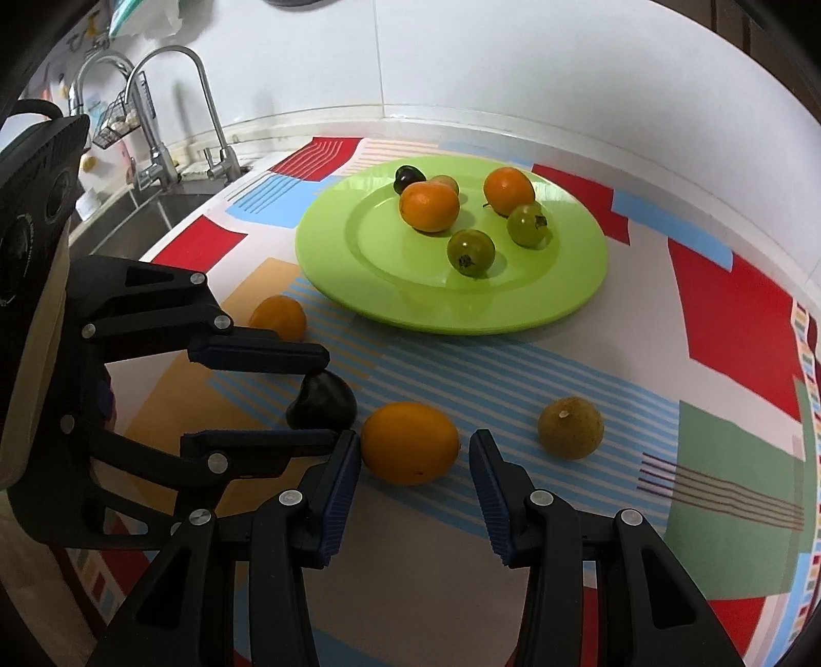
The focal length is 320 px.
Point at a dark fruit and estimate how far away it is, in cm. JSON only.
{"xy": [409, 174], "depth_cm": 22.6}
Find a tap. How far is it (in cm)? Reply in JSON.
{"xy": [226, 168], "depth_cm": 34.0}
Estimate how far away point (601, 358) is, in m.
0.153
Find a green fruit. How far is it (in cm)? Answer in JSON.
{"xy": [471, 251], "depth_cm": 16.5}
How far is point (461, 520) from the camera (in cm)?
11.3
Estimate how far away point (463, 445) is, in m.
0.131
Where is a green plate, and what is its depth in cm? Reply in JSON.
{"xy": [394, 274], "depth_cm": 18.6}
